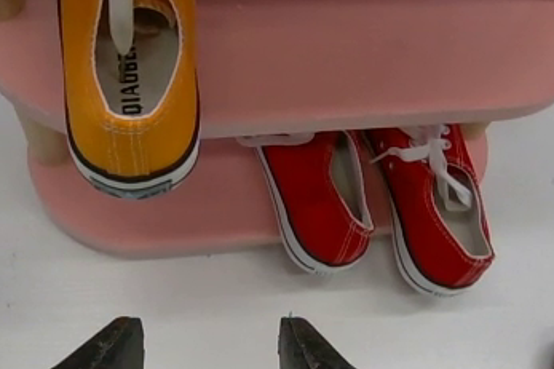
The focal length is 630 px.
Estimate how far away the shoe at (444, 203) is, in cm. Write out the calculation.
Physical span: about 6.4 cm
Opposite edges: (394, 217), (479, 195)
Span in pixels = sqrt((479 - 394)^2 + (217 - 195)^2) = 88 px
Distance from the camera = focal length * physical span / span in pixels = 630 * 6.4 / 88 = 45.8 cm
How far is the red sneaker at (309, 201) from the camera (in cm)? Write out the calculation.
Physical span: about 7.1 cm
Opposite edges: (275, 208), (365, 191)
Span in pixels = sqrt((365 - 275)^2 + (208 - 191)^2) = 92 px
Distance from the camera = focal length * physical span / span in pixels = 630 * 7.1 / 92 = 48.6 cm
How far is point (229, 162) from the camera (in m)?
0.524
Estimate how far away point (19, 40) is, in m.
0.345
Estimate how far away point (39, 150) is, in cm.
49.0
